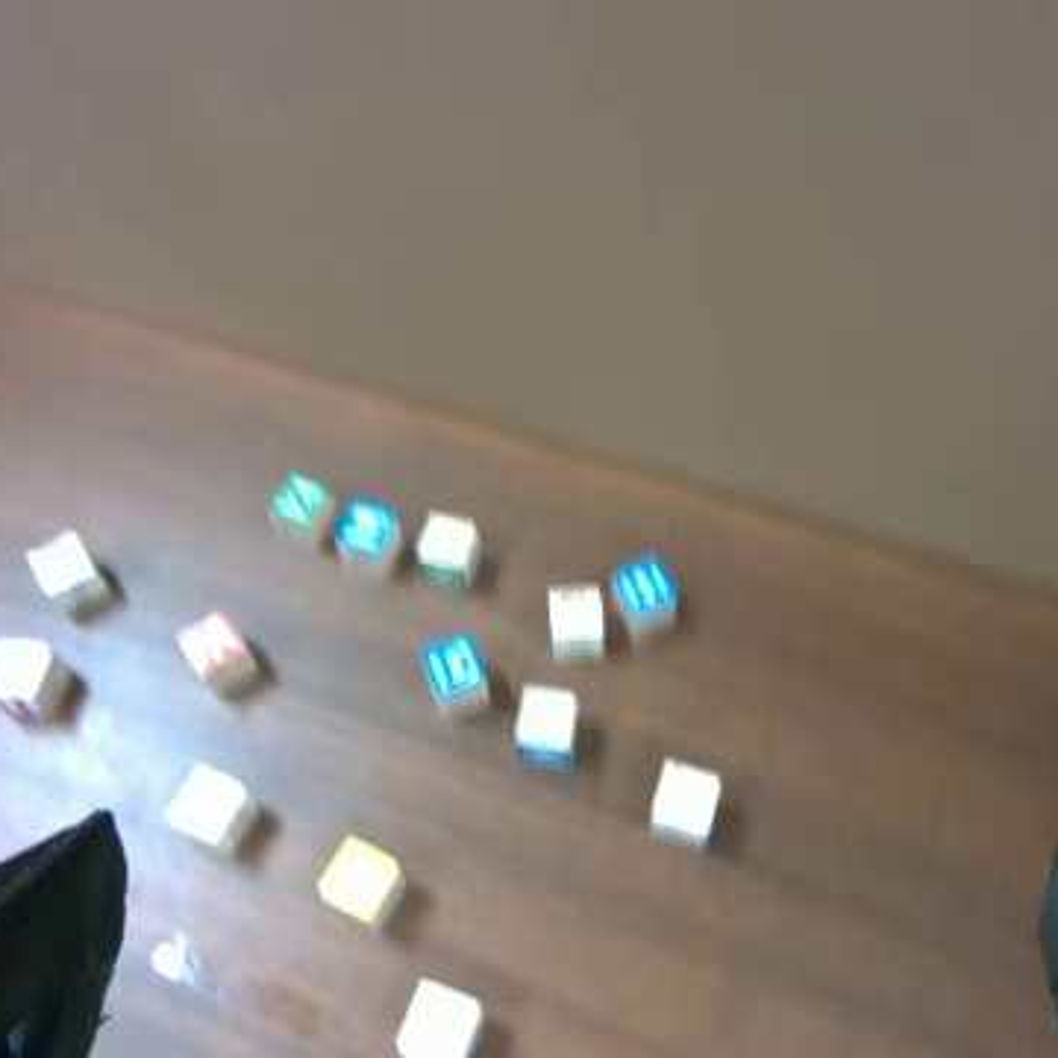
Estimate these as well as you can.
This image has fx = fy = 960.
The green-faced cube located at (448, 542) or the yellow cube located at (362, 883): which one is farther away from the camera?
green-faced cube

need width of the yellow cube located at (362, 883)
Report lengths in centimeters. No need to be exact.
4

